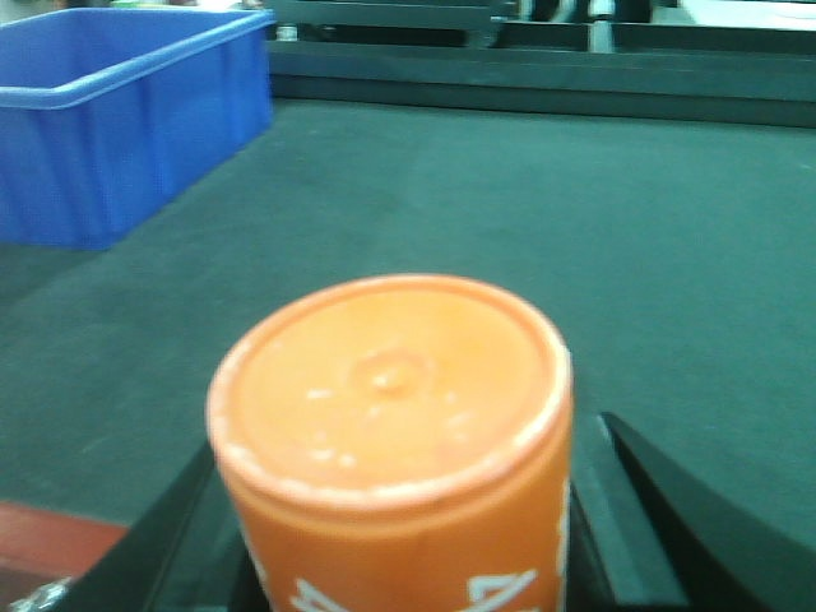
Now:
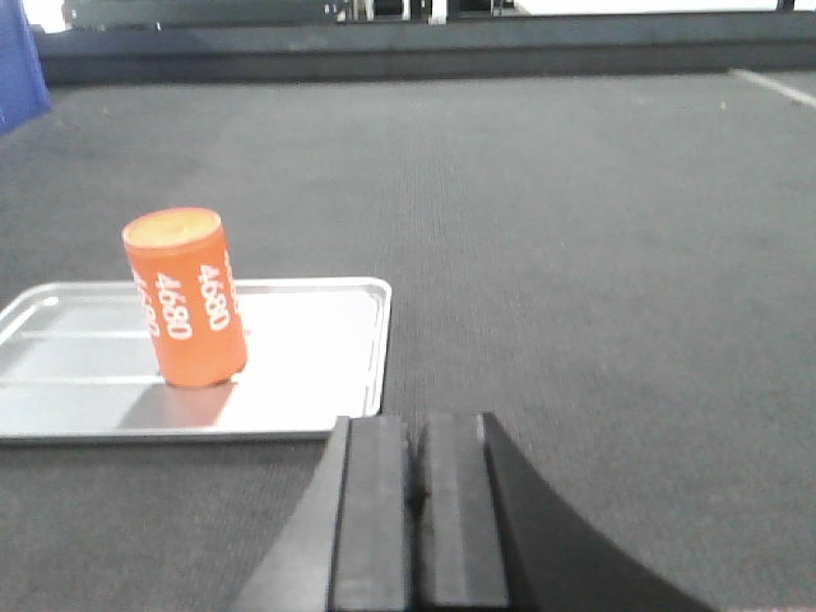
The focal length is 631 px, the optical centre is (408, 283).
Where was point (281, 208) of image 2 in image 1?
[470, 255]
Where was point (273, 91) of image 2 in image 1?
[451, 120]
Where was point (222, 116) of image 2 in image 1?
[411, 148]
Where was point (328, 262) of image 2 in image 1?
hidden
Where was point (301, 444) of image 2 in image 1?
hidden
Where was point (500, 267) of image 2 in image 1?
[658, 341]
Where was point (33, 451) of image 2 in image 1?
hidden
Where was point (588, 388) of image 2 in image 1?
[728, 467]
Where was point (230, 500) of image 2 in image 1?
hidden
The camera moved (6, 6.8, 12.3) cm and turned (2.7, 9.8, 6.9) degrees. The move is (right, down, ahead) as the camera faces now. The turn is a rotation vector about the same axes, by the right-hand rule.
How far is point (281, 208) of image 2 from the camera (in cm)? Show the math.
In image 1: (470, 255)
Lens distortion: small
Without the rotation = (470, 255) rotated by (-2.7, -9.8, -6.9) degrees = (360, 284)
Parallax in x = 360 − 281 = 79 px
Pixels from centre = 360 − 408 = -48 px
Depth = (focal length × move right − pixels from centre × move ahead) ÷ parallax = (631 × 6 − (-48) × 12.3) ÷ 79 = (3786 − (-590.4)) ÷ 79 = 4376.4 ÷ 79 = 55.4 cm
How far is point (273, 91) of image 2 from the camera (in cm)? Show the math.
In image 1: (451, 120)
Lens distortion: small
Without the rotation = (451, 120) rotated by (-2.7, -9.8, -6.9) degrees = (325, 153)
Parallax in y = 153 − 91 = 62 px
Pixels from centre = 153 − 283 = -130 px
Depth = (focal length × move down − pixels from centre × move ahead) ÷ parallax = (631 × 6.8 − (-130) × 12.3) ÷ 62 = (4290.8 − (-1599)) ÷ 62 = 5889.8 ÷ 62 = 95.0 cm
